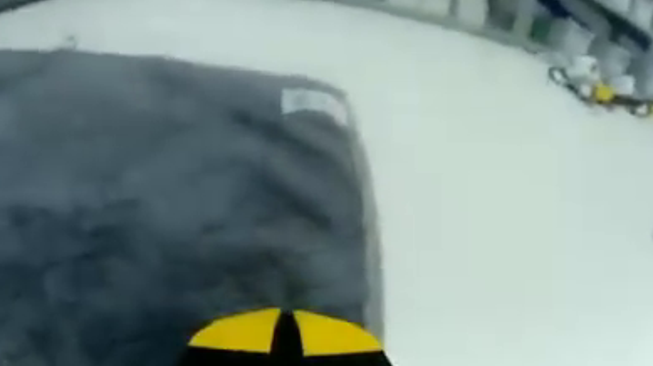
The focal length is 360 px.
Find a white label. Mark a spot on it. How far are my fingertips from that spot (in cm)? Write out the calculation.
Where the fingertips would meet: pixel (305, 295), depth ~ 12.8 cm
White label: pixel (296, 99), depth ~ 27.9 cm
Forward = object depth - fingertip depth = 27.9 - 12.8 = 15.1 cm
Right of the fingertips ~ 0.5 cm
Down from the fingertips ~ -9.5 cm
Straight-line distance = sqrt(forward**2 + right**2 + down**2) = sqrt(15.1**2 + 0.5**2 + (-9.5)**2) = 17.8 cm
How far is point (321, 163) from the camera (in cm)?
20.4
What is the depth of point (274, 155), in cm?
20.8
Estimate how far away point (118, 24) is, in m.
0.541
